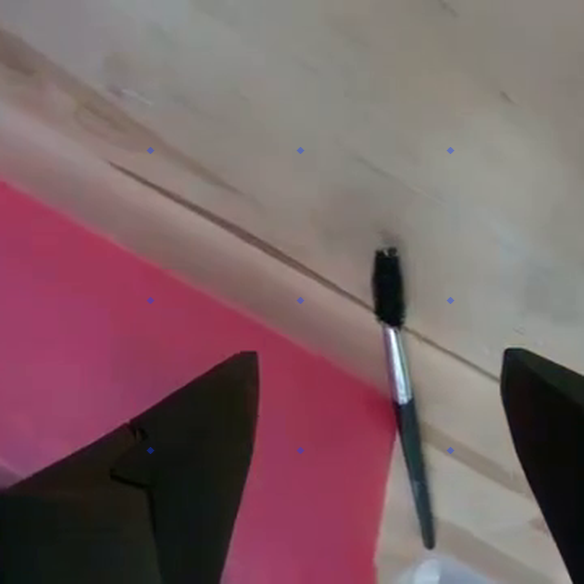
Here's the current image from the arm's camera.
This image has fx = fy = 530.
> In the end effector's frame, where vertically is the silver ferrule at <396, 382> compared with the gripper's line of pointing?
2.5 centimeters down
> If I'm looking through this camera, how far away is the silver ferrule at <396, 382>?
15.5 centimeters
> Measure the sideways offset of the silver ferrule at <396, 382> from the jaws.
0.6 centimeters right
